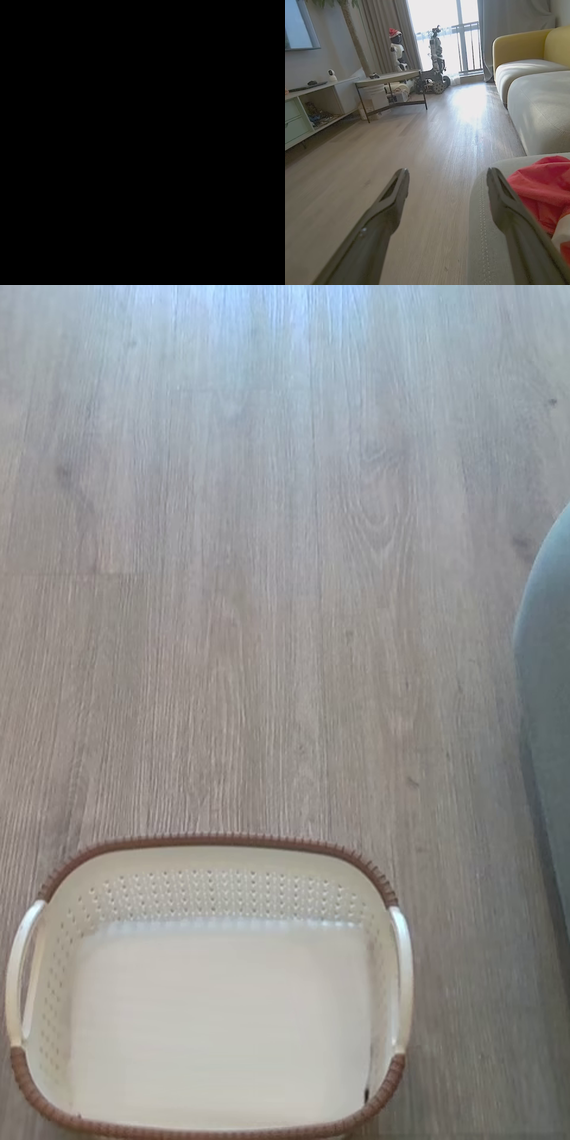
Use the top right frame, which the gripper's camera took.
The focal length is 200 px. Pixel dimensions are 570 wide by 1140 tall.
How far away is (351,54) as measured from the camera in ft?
9.69

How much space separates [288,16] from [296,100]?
1.01m

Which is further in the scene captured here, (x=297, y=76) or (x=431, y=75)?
(x=431, y=75)

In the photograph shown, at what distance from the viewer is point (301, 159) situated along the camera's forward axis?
1769 mm

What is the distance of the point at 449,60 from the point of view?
12.049 feet

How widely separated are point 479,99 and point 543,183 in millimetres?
2265

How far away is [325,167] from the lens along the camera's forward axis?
1526mm

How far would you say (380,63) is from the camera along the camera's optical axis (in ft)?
11.82

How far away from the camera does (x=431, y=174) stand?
1127mm

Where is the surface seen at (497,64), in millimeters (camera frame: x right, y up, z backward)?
(967, 1080, -2630)

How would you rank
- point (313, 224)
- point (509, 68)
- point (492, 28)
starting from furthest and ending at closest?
point (492, 28) → point (509, 68) → point (313, 224)

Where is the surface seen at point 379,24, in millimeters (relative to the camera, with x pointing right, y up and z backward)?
(-800, 1996, -3390)

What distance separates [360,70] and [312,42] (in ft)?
2.69

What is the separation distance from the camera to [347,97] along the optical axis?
7.547 feet

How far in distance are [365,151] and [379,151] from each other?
131 millimetres

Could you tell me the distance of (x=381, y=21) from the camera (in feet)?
11.07

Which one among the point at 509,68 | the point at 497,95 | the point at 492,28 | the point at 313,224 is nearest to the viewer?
the point at 313,224

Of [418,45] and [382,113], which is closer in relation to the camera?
[382,113]

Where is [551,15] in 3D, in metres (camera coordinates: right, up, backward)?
(1.771, 1.819, -2.611)

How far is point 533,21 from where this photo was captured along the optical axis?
2790 millimetres

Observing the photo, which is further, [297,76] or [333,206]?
[297,76]

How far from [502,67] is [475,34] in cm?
166.3

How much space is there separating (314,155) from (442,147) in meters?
1.14
